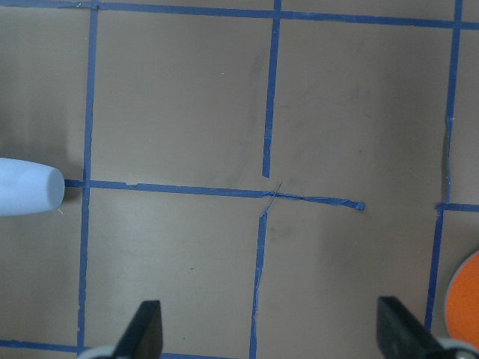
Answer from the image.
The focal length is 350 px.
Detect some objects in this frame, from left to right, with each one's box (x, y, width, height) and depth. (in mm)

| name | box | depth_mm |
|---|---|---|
| light blue plastic bottle | [0, 158, 64, 58] | 414 |
| orange round plate | [445, 252, 34, 96] | 461 |

